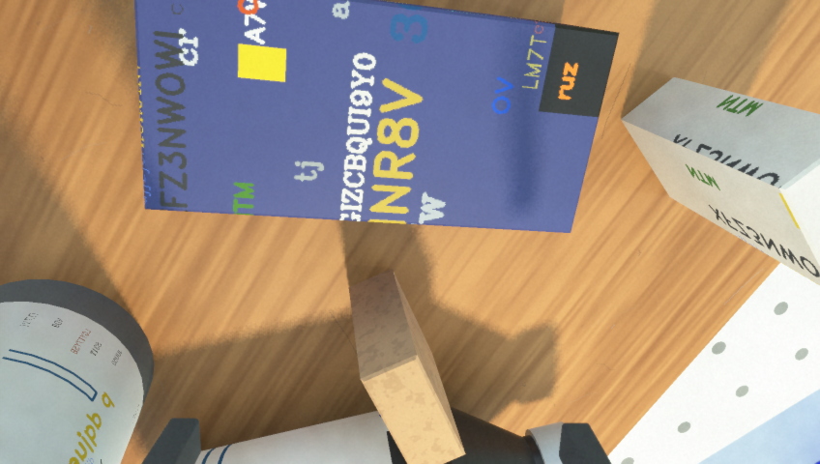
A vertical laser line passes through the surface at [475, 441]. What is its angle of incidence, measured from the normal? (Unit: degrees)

82

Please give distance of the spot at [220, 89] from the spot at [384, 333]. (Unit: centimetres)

8

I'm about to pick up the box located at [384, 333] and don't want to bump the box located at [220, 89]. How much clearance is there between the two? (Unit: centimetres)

3

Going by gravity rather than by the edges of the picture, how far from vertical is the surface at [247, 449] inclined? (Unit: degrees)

17

